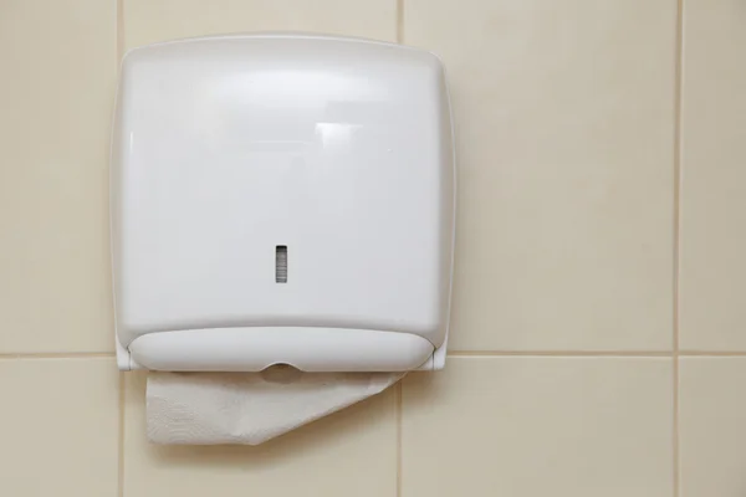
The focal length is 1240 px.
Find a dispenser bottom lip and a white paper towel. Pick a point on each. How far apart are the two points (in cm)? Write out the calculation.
Dispenser bottom lip: at (280, 349), depth ≈ 93.3 cm
White paper towel: at (249, 404), depth ≈ 97.1 cm
Difference across the image ≈ 5.3 cm
Depth difference = 97.1 − 93.3 = 3.8 cm
Total distance = √(difference across the image² + depth difference²) = √(5.3² + 3.8²) = 6.5 cm
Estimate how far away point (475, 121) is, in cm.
100.9
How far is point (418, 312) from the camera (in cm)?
93.9
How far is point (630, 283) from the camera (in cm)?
101.7
